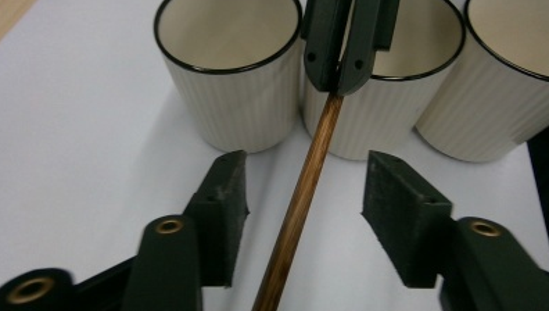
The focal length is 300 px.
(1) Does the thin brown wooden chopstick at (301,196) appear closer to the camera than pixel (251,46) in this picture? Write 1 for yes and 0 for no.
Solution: 1
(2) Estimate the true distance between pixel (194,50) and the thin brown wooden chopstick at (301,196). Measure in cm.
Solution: 17.1 centimetres
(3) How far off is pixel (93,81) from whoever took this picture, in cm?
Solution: 28.6 centimetres
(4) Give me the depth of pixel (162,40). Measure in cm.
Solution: 17.5 centimetres
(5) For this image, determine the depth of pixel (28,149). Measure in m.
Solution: 0.253 metres
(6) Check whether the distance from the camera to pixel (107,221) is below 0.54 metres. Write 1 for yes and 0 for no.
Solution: 1
